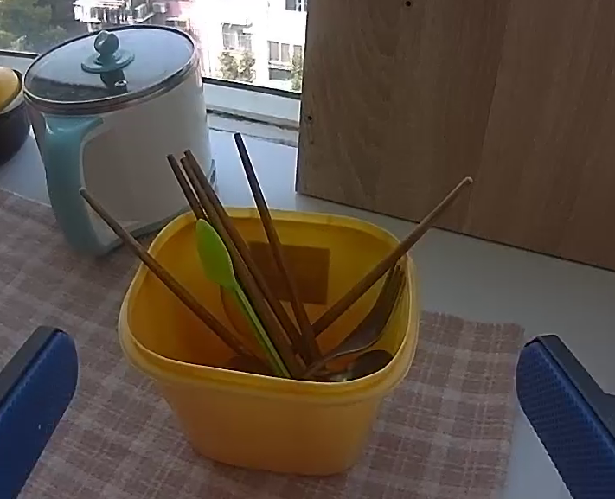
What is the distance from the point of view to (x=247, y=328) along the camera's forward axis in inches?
12.66

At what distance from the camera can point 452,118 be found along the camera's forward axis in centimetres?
44.1

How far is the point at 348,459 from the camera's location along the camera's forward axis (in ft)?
1.028

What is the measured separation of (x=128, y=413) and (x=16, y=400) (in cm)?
29.9

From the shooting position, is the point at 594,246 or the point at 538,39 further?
the point at 594,246

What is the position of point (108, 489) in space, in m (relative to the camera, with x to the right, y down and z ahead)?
(-0.131, 0.166, 0.316)

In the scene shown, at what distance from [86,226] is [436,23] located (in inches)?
13.12

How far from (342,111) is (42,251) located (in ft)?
1.038

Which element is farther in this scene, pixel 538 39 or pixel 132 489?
pixel 538 39

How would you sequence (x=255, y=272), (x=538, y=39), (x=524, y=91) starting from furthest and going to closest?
(x=524, y=91), (x=538, y=39), (x=255, y=272)

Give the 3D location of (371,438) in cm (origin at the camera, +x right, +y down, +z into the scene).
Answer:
(4.4, 13.2, 35.3)

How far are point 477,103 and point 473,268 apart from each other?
0.149 meters

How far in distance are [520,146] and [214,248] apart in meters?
0.288

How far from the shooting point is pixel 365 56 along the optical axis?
0.437m

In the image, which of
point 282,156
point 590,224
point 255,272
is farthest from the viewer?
point 282,156

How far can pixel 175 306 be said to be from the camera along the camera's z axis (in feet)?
1.013

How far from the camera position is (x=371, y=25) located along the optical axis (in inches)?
16.55

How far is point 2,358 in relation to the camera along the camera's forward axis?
382mm

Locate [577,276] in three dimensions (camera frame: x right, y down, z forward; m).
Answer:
(0.257, 0.032, 0.462)

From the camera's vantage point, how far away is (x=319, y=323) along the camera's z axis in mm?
325

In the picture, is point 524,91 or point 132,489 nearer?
point 132,489

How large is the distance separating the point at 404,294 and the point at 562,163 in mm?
251

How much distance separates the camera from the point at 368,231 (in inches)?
11.82
